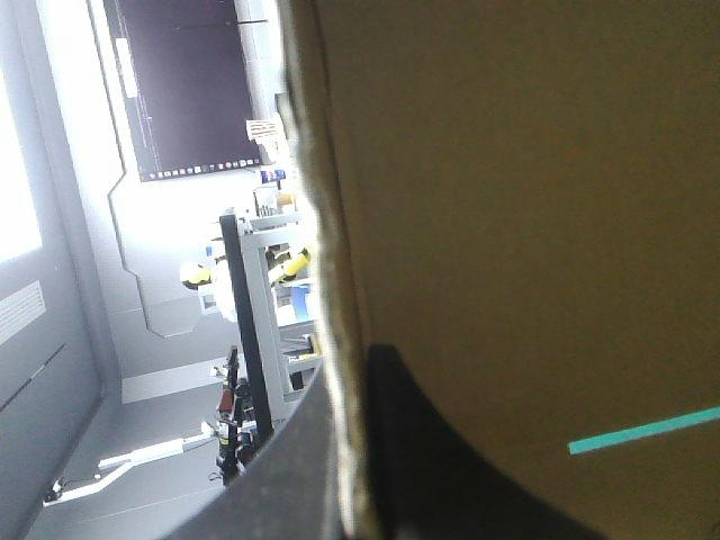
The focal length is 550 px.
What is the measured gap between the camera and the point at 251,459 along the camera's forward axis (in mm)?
2015

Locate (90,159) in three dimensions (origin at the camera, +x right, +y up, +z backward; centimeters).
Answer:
(-272.7, 85.6, -577.3)

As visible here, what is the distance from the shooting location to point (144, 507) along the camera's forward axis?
425.6cm

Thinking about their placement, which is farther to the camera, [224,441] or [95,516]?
[95,516]

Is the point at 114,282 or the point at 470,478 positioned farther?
the point at 114,282

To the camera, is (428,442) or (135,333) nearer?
(428,442)

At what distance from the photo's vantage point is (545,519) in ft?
0.196

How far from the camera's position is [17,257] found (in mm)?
4679

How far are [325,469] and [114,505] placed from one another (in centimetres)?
502.9

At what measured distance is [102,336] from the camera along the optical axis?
235.26 inches

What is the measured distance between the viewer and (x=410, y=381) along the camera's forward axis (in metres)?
0.098

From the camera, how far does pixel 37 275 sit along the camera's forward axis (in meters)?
4.982

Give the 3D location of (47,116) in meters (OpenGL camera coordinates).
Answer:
(-3.053, 1.251, -5.577)

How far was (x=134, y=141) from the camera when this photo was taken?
574.5 centimetres

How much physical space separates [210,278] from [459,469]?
348.3 cm

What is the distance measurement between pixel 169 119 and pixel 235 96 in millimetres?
718

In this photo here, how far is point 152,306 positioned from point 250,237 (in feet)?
15.786

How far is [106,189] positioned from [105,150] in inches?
15.95

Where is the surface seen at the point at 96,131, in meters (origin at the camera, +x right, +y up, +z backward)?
(-2.653, 1.139, -5.739)

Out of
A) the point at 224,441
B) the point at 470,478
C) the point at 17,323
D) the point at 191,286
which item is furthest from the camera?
the point at 17,323

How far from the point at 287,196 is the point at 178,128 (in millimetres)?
2816

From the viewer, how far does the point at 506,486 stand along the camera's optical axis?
0.068 meters

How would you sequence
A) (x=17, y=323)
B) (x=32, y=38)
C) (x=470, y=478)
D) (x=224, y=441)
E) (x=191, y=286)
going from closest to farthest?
(x=470, y=478) < (x=224, y=441) < (x=191, y=286) < (x=17, y=323) < (x=32, y=38)
